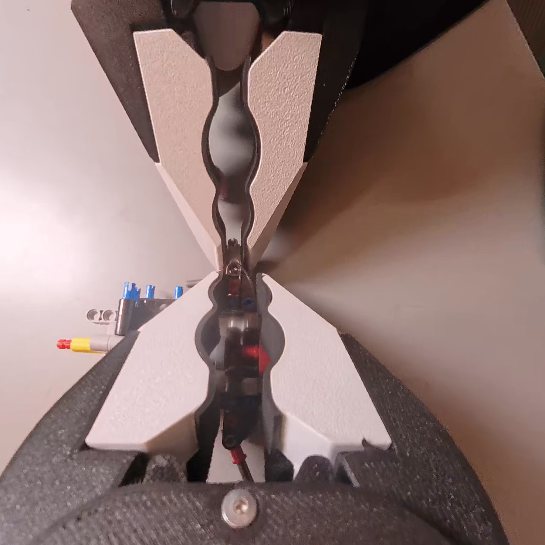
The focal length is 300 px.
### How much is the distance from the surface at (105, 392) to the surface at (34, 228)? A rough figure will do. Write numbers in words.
seven inches

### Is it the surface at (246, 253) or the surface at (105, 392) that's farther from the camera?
the surface at (246, 253)

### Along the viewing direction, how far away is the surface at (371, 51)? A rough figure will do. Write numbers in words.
eight inches

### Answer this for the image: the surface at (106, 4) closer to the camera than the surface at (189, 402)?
no

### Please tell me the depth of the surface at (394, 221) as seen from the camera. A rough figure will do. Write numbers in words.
seven inches

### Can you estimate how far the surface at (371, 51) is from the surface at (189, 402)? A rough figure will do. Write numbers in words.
nine inches

